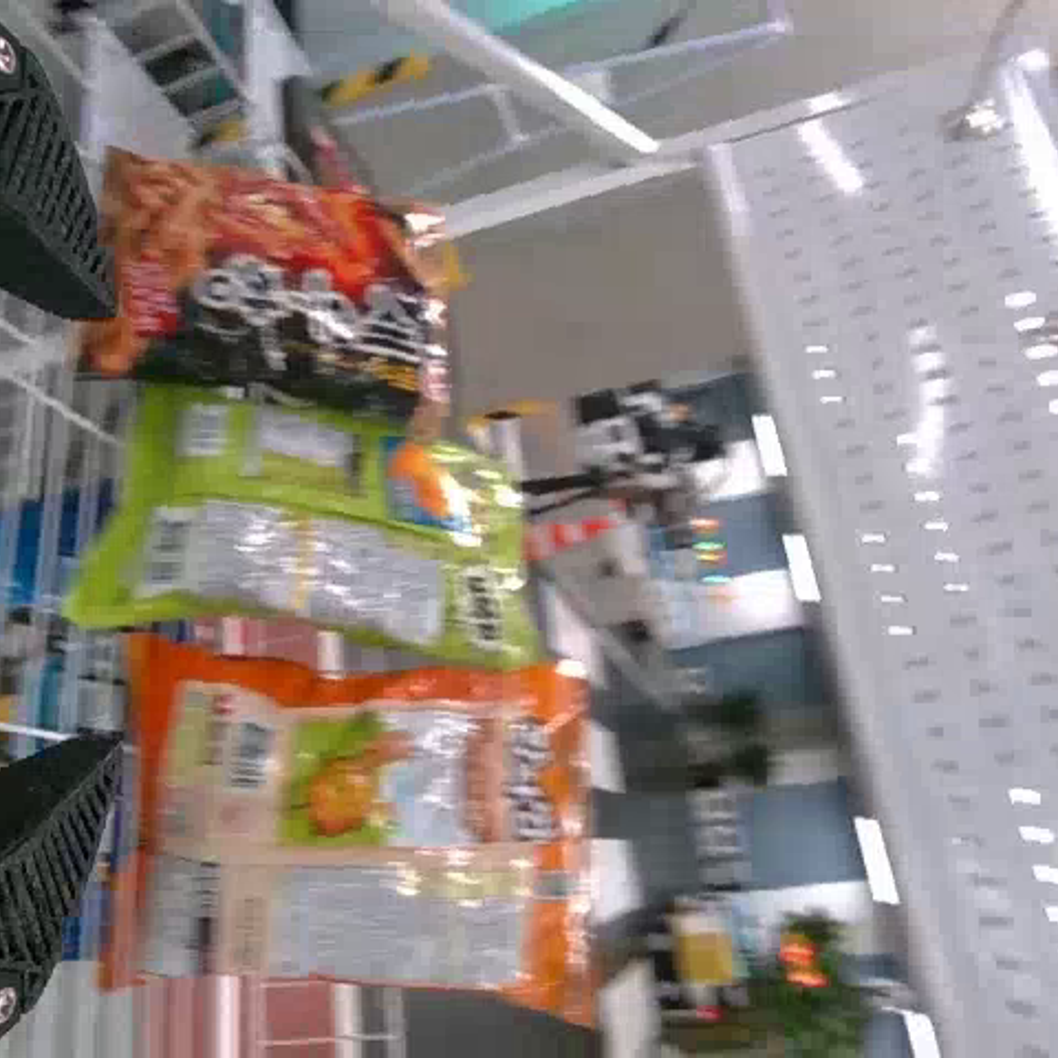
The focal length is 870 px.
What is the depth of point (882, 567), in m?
0.425
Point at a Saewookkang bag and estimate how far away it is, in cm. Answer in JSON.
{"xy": [353, 827], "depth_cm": 39.2}
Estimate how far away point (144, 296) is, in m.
0.462
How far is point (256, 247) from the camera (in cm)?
48.7
